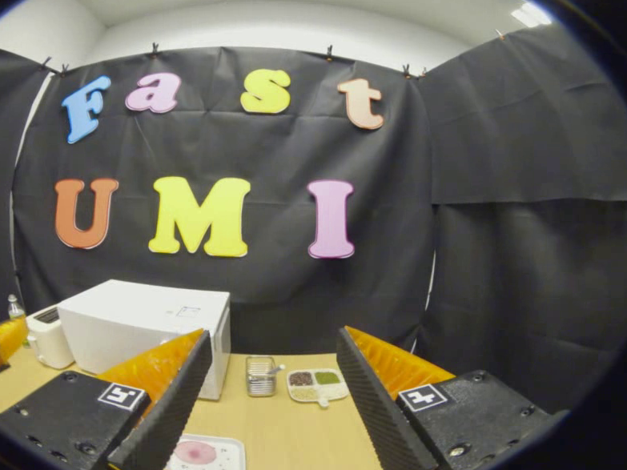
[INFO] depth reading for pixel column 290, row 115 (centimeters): 90.4
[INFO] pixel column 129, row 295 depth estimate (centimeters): 56.2
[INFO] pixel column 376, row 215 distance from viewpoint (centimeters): 97.2
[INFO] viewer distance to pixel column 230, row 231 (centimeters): 86.8
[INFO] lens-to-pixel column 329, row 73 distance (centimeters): 94.5
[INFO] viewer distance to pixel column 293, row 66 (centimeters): 89.6
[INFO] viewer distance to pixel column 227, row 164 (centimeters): 86.0
